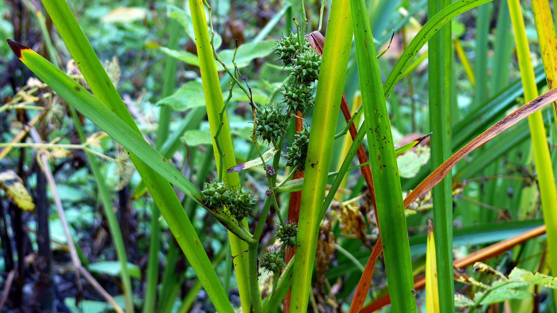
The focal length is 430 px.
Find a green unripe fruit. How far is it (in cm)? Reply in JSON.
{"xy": [298, 149], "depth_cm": 26.2}
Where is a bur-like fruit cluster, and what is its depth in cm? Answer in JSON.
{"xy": [299, 72], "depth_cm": 24.9}
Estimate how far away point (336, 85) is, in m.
0.247
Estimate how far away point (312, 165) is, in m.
0.251
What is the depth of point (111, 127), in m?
0.242
